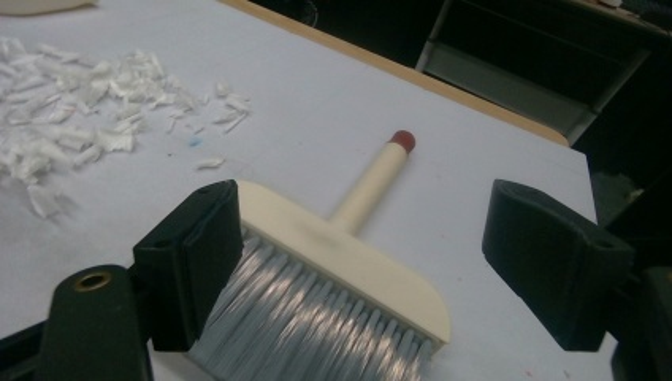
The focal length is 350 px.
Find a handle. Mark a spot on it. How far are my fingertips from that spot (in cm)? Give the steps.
Where the fingertips would meet: pixel (362, 210), depth ≈ 11.2 cm
Handle: pixel (355, 208), depth ≈ 25.0 cm
Ahead = object depth - fingertip depth = 25.0 - 11.2 = 13.8 cm
Right of the fingertips ≈ 0.6 cm
Down from the fingertips ≈ 0.7 cm
Distance = sqrt(ahead^2 + right^2 + down^2) = sqrt(13.8^2 + 0.6^2 + 0.7^2) = 13.8 cm
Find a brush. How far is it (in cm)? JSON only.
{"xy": [325, 313], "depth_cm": 18.8}
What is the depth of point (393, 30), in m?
1.637
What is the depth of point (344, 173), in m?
0.280
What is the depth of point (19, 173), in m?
0.208
